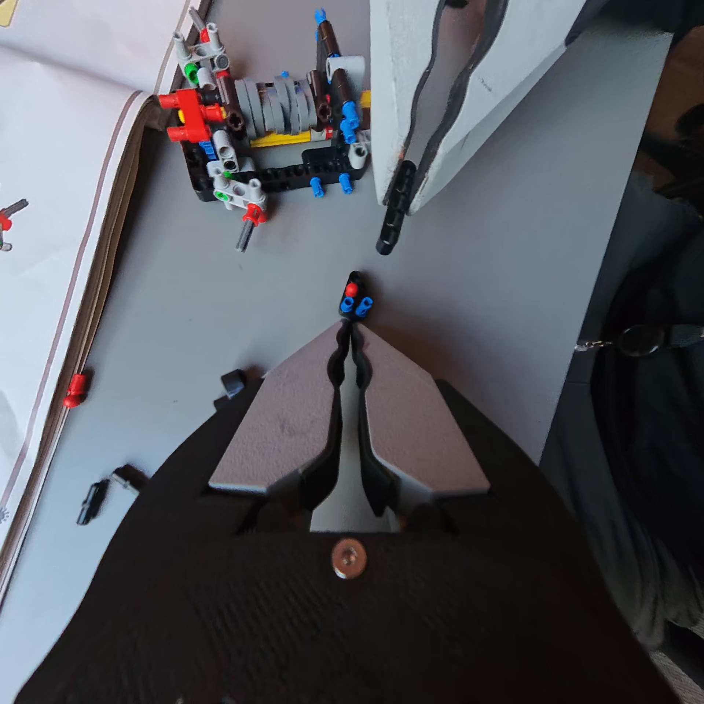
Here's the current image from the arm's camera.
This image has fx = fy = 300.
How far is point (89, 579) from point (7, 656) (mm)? Around 37 mm.
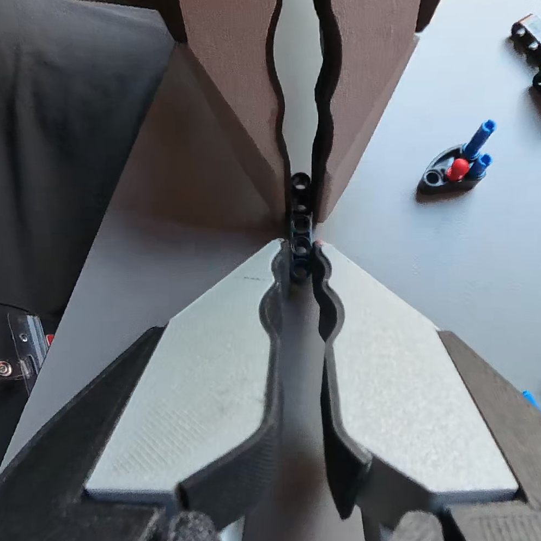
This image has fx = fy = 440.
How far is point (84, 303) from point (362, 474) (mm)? Around 120 mm.
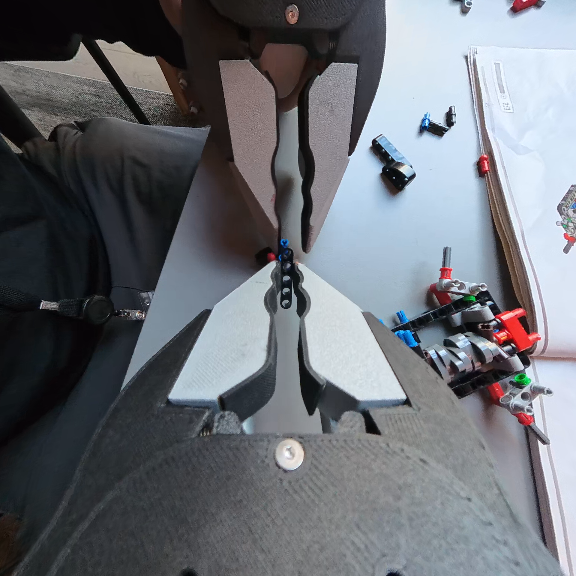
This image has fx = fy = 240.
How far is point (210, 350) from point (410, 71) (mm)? Around 283 mm.
